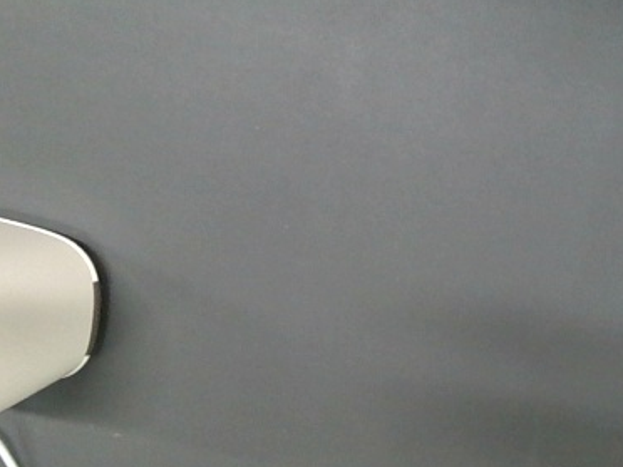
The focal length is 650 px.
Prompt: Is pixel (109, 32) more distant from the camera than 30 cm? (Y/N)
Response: Y.

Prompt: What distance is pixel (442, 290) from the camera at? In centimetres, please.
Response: Pixel (442, 290) sits about 54.2 cm away.

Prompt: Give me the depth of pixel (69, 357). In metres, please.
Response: 0.593 m or so.

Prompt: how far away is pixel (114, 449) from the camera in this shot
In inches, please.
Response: 25.3 in or so.

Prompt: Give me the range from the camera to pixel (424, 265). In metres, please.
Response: Its depth is about 0.543 m.

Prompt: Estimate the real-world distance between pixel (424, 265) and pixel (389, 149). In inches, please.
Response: My estimate is 4.0 in.

